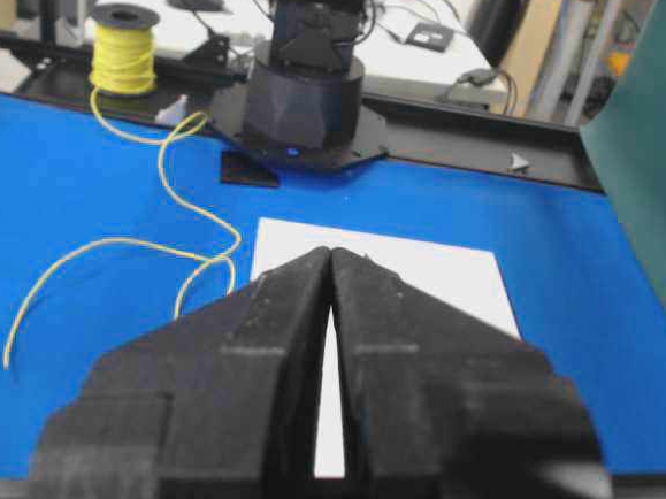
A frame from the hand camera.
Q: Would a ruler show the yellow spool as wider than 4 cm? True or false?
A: True
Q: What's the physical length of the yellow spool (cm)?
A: Approximately 10.4 cm.
